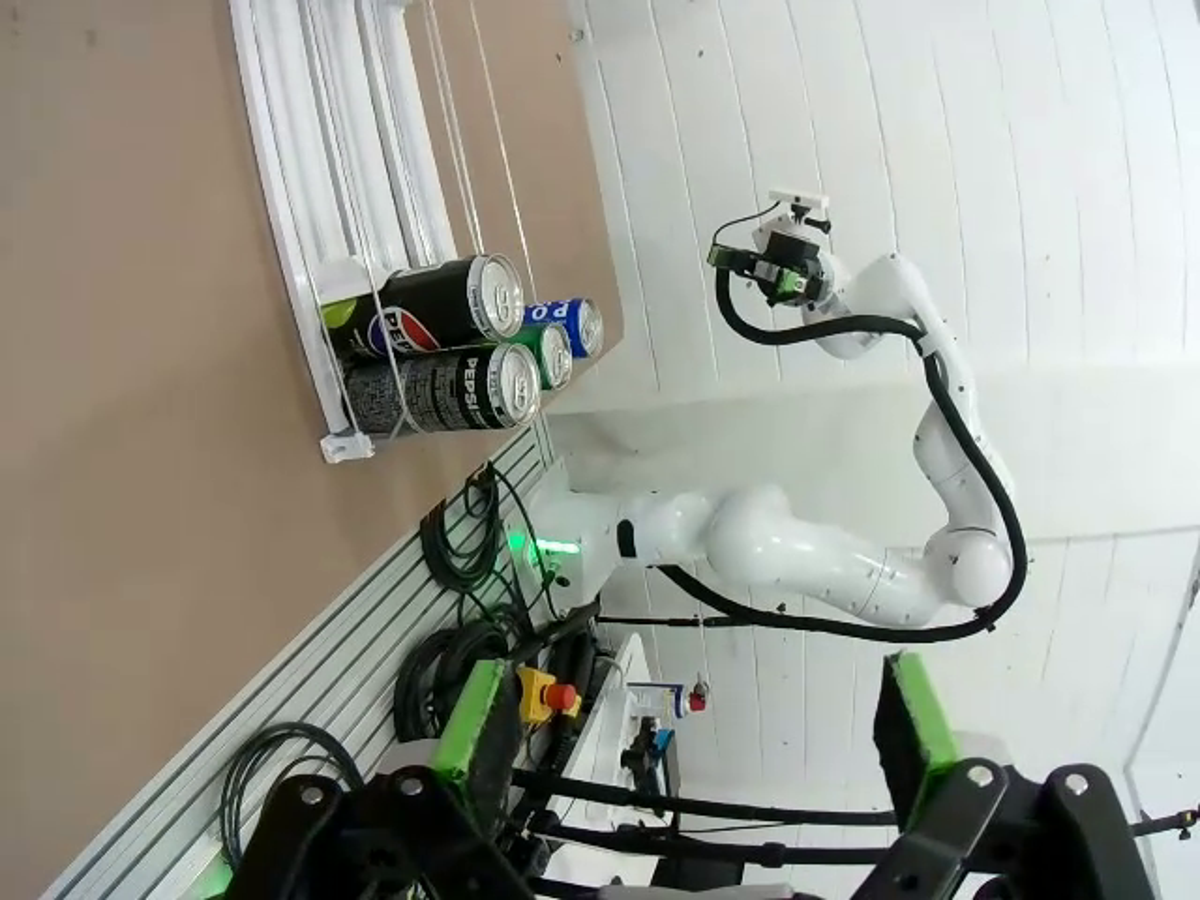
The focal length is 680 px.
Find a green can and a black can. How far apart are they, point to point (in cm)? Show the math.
Green can: pixel (548, 342), depth ≈ 49.0 cm
Black can: pixel (469, 389), depth ≈ 41.7 cm
Gap in the image plane ≈ 6.0 cm
Depth gap = 49.0 − 41.7 = 7.3 cm
Distance = √(gap in the image plane² + depth gap²) = √(6.0² + 7.3²) = 9.4 cm
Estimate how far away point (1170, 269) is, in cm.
137.6
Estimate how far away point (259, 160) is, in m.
0.387
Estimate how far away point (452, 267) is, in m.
0.402
